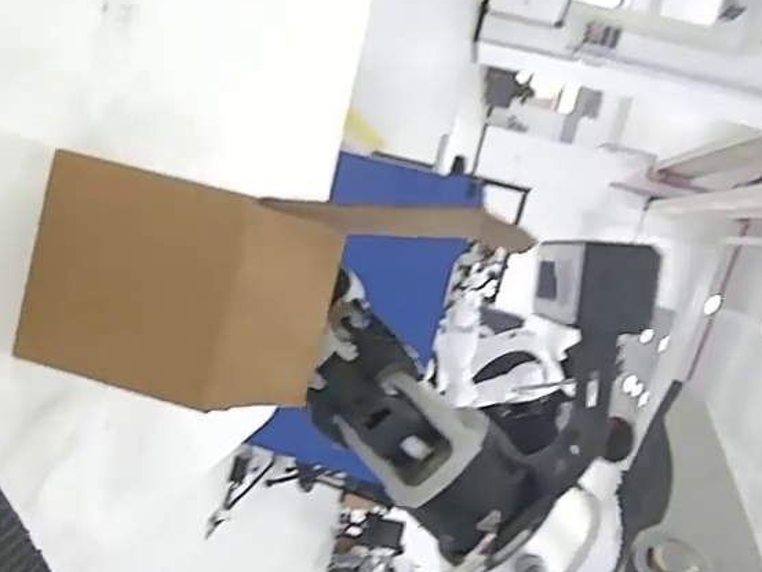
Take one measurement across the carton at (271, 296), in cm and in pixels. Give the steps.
Physical size: about 7.6 cm
Endpoints: (257, 403), (285, 203)
Size in the image = sqrt((285 - 257)^2 + (403 - 203)^2) = 202 px
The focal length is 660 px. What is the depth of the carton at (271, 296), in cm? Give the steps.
Depth = focal length * physical size / size in the image = 660 * 7.6 / 202 = 24.8 cm
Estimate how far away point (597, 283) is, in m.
0.243
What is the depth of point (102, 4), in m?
0.240
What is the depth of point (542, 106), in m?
7.322
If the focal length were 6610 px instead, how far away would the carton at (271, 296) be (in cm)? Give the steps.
Depth = focal length * physical size / size in the image = 6610 * 7.6 / 202 = 248.7 cm
